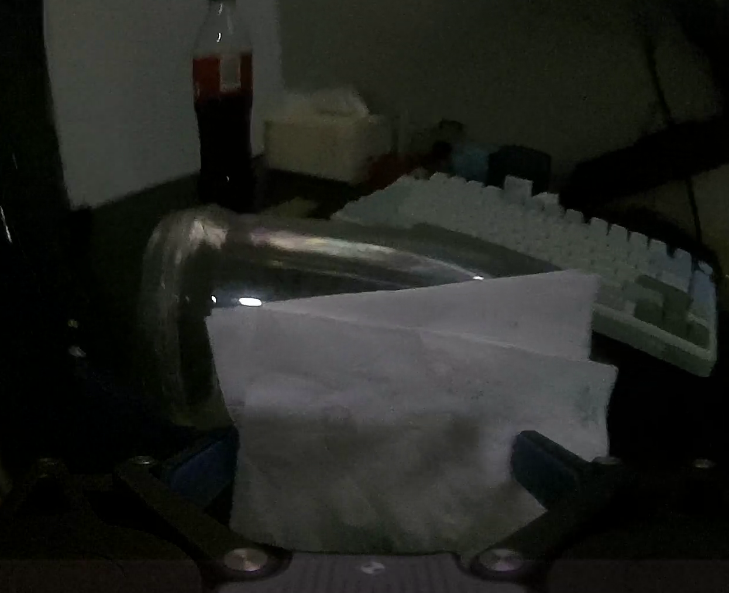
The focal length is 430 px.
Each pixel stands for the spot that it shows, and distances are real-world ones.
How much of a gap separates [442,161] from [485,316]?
1.276 ft

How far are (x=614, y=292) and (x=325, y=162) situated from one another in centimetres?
35.8

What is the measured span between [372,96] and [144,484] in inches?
25.04

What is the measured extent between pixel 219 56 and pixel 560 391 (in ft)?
1.294

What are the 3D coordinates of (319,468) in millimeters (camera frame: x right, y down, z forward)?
(-14, 54, 129)

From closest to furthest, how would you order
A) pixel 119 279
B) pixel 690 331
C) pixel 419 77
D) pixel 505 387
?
pixel 505 387
pixel 690 331
pixel 119 279
pixel 419 77

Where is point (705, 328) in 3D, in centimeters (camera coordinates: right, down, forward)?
(22.3, 1.7, 22.0)

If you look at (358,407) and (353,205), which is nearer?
(358,407)

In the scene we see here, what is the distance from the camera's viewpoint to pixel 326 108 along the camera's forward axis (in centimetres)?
51.1

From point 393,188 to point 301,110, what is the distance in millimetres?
215

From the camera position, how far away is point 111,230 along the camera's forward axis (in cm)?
38.5

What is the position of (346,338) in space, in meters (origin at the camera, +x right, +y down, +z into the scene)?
(-0.006, 0.013, 0.133)

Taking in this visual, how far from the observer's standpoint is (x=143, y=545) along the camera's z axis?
0.051 metres

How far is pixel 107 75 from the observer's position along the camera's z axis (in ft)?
3.189

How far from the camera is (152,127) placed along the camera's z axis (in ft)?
3.156

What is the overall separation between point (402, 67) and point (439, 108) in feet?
0.271

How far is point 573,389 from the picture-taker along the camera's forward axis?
0.442 feet

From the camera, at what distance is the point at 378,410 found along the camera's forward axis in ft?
0.436

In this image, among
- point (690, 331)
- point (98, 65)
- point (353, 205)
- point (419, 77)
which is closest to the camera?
point (690, 331)

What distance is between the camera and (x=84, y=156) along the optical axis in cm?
99.7

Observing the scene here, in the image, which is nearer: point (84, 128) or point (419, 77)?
point (419, 77)

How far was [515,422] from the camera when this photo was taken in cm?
12.7

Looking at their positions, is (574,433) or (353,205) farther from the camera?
(353,205)
